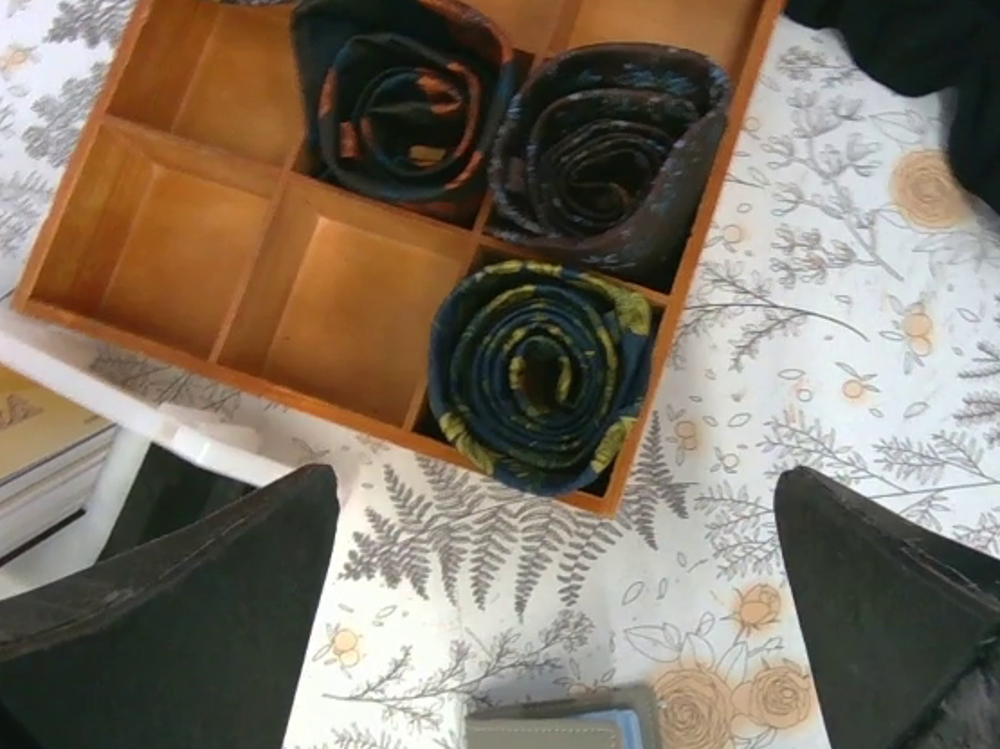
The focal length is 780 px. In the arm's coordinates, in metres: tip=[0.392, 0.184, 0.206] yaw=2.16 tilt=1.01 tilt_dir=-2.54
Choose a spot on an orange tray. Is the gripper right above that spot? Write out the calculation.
Orange tray: at (175, 254)
Where the gripper would land: (568, 490)
Offset right in the image ≈ -0.183 m
Offset up in the image ≈ 0.111 m
Image right, in the arm's axes = (cos(yaw), sin(yaw)) = (cos(2.16), sin(2.16)) = (-0.556, 0.831)
Image up, in the arm's axes = (-sin(yaw), cos(yaw)) = (-0.831, -0.556)
Move = offset right · image right + offset up · image up = -0.183 · (-0.556, 0.831) + 0.111 · (-0.831, -0.556) = (0.010, -0.214) m
Target = tip + move = (0.392, 0.184) + (0.010, -0.214) = (0.402, -0.030) m
Length of the move = √(0.010² + (-0.214)²) = 0.214 m
Lined up (within 0.02 m)? 0.214 ≥ 0.02, so no
